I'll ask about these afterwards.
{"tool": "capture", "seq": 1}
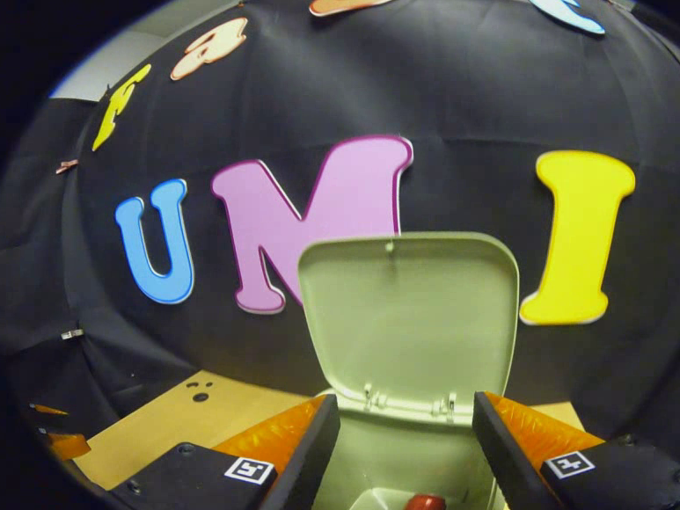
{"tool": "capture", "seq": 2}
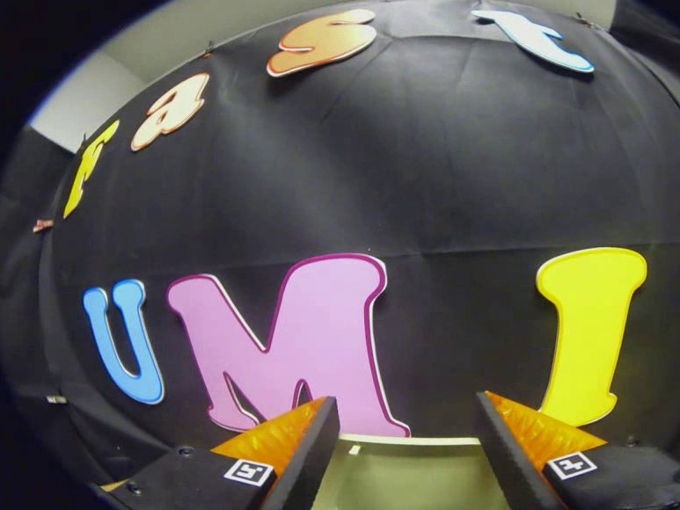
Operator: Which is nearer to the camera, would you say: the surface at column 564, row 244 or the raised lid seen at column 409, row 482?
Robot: The raised lid seen at column 409, row 482, it seems.
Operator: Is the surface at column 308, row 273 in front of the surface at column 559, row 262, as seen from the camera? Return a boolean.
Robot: False
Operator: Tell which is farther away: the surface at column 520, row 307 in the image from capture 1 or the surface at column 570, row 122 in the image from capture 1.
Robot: The surface at column 520, row 307 in the image from capture 1 is the more distant one.
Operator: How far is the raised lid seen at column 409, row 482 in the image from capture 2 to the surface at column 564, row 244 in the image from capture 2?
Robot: Just about 0.279 metres.
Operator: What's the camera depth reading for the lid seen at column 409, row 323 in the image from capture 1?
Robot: I'd estimate 0.219 metres.
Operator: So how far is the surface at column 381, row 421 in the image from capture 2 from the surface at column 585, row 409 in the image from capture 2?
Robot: That's roughly 0.267 metres.
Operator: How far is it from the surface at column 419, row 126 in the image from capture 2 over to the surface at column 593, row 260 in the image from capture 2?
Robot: Around 0.257 metres, point to point.
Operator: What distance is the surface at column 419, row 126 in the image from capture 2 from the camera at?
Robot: 0.283 metres, roughly.
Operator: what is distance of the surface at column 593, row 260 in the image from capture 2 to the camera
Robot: The surface at column 593, row 260 in the image from capture 2 sits about 0.204 metres away.
